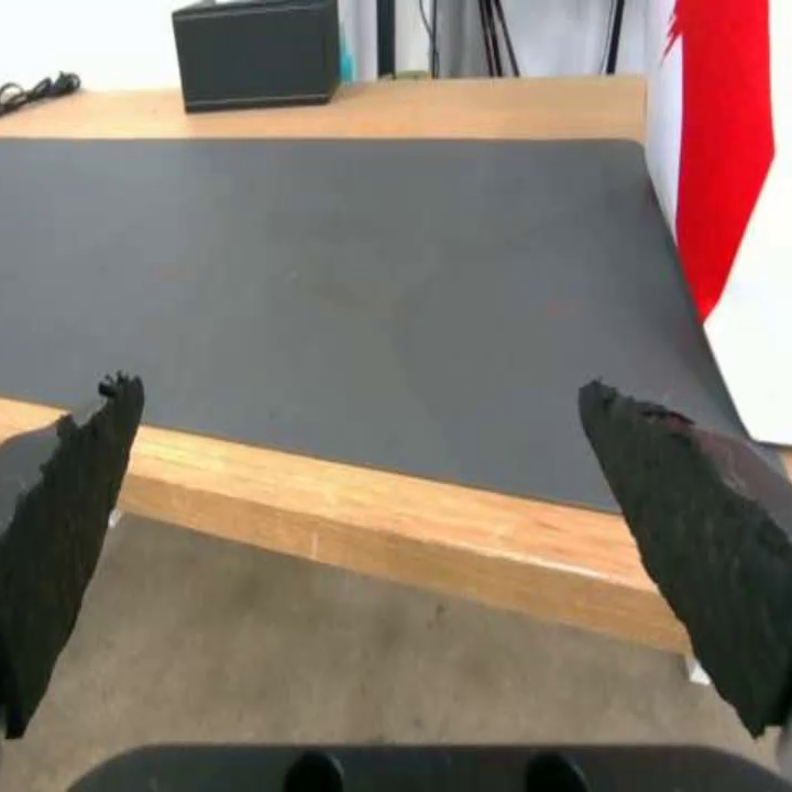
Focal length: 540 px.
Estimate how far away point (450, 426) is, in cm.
28.2
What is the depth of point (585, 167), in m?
0.501
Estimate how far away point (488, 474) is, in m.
0.258
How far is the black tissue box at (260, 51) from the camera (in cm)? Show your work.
True size: about 21.1 cm
Edges: (179, 57), (339, 47)
Size in the image = sqrt((339 - 179)^2 + (57 - 47)^2) = 160 px
Depth = focal length * true size / size in the image = 540 * 21.1 / 160 = 71.2 cm
